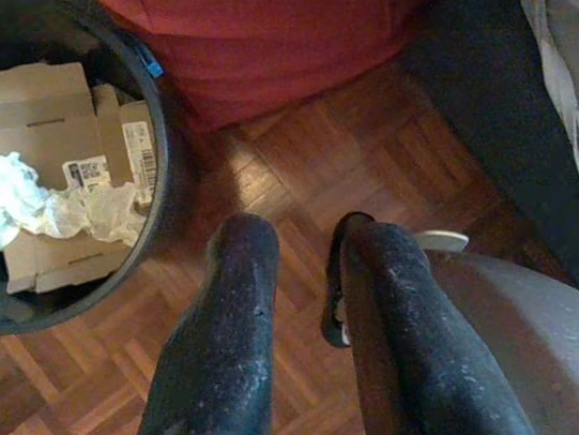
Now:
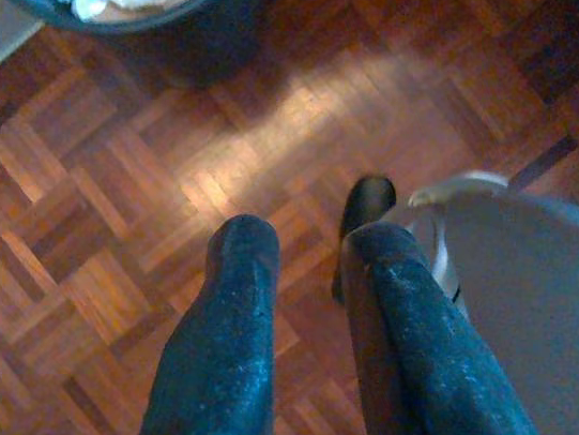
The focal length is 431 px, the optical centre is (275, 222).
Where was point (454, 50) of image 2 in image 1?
hidden
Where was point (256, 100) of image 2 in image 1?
[186, 276]
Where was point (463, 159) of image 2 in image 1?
hidden
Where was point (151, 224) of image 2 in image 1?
[82, 392]
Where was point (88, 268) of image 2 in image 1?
[18, 434]
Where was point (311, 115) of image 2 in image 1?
hidden
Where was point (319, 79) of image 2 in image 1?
hidden
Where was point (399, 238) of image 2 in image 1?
on the gripper
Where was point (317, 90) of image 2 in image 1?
hidden
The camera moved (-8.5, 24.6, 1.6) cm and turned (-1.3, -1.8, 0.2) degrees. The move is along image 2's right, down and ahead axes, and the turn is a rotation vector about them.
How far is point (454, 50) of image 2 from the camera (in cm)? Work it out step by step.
In image 1: hidden, so can't triangulate
Estimated depth ≈ 60.5 cm
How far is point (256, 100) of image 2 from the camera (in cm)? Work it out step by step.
In image 1: (186, 276)
Lens distortion: small
Without the rotation = (186, 276) rotated by (1.3, 1.8, -0.2) degrees = (200, 266)
Parallax in y = 266 - 100 = 166 px
Pixels from centre = 266 - 222 = 44 px
Depth = (focal length · move down - pixels from centre · move ahead) / parallax = (431 · 24.6 - 44 · 1.6) / 166 = (10602.6 - 70.4) / 166 = 10532.2 / 166 = 63.4 cm
